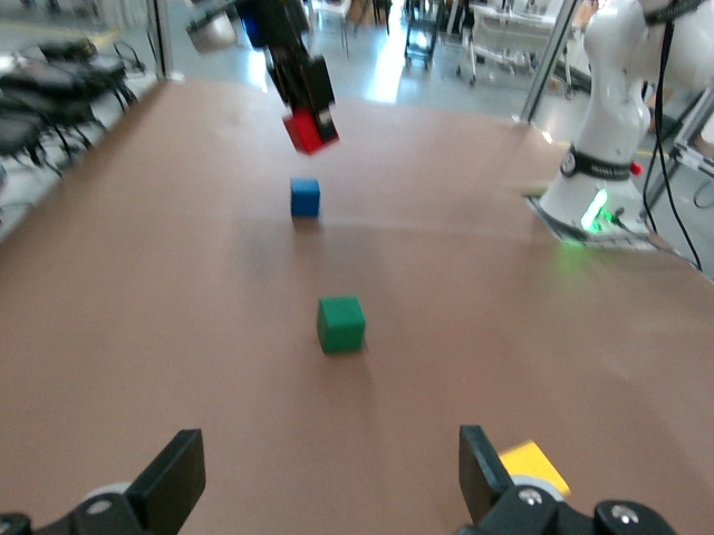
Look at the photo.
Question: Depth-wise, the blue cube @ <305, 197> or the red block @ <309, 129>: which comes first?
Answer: red block

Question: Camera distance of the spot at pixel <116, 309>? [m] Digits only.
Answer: 0.552

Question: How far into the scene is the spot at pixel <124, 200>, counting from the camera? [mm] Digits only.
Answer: 756

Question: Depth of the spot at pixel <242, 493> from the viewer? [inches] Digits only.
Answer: 15.6

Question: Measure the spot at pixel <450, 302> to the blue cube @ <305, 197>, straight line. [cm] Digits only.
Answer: 31.2

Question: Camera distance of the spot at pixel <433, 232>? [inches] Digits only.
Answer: 32.2

